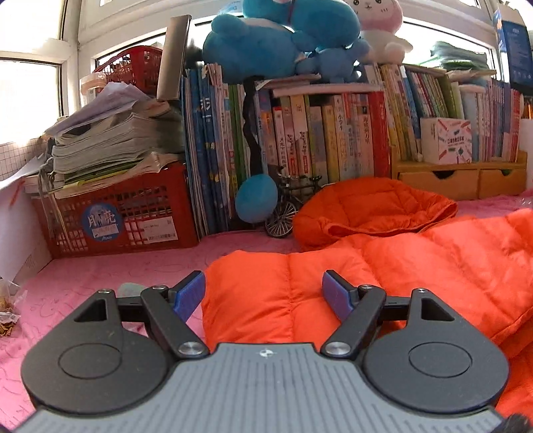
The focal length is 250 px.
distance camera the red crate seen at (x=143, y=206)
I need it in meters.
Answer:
0.384 m
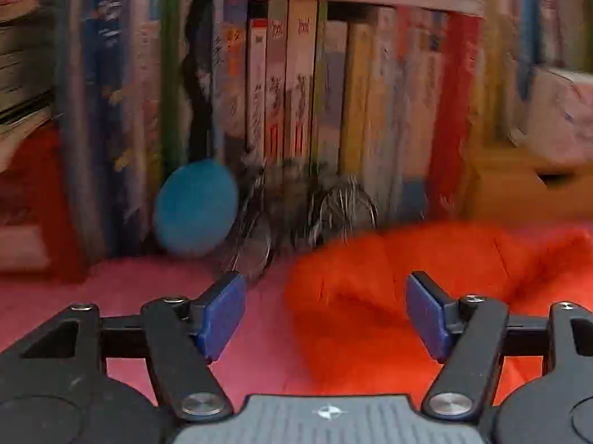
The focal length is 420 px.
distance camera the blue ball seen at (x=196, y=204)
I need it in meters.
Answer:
0.316 m
